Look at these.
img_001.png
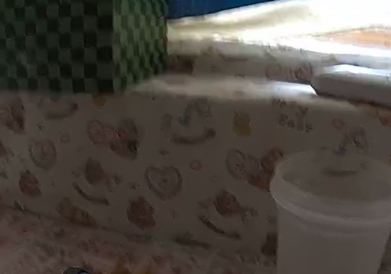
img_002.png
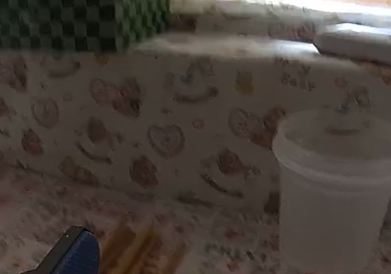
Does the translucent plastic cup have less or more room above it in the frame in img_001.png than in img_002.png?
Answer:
more
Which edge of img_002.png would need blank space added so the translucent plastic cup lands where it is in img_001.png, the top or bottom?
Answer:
top
